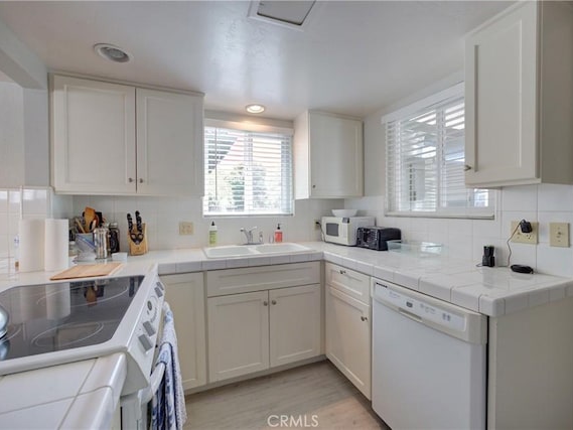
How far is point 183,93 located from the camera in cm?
196

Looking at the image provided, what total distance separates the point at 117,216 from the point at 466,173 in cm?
234

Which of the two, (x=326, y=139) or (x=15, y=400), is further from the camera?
(x=326, y=139)

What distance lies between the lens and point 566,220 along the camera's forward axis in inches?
48.9

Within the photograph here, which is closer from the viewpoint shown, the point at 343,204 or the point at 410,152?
the point at 410,152

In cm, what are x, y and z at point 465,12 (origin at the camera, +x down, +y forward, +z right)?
(-90, 119, 80)

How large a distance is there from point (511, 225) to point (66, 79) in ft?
9.01

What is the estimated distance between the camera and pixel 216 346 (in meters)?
1.78

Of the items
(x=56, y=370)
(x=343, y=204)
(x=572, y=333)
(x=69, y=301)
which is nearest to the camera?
(x=56, y=370)

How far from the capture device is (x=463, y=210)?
1.74 meters

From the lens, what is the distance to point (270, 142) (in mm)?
2587

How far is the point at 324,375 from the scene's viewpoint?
1998 millimetres

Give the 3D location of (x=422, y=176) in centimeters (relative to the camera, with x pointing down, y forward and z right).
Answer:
(-29, 204, 104)

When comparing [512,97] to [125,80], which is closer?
[512,97]

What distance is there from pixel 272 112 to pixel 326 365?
7.11ft

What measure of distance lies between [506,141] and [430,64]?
71 centimetres

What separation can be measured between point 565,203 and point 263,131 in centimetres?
211

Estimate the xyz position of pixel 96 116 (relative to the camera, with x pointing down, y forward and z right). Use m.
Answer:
(-0.64, 1.74, -1.23)

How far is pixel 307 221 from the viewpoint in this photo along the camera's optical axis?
2.68 metres

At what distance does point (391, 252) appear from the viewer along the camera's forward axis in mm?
1997

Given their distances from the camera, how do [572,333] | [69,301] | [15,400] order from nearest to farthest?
[15,400], [69,301], [572,333]

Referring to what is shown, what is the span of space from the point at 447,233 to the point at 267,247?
4.62 ft

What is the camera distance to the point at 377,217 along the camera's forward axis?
2454 mm
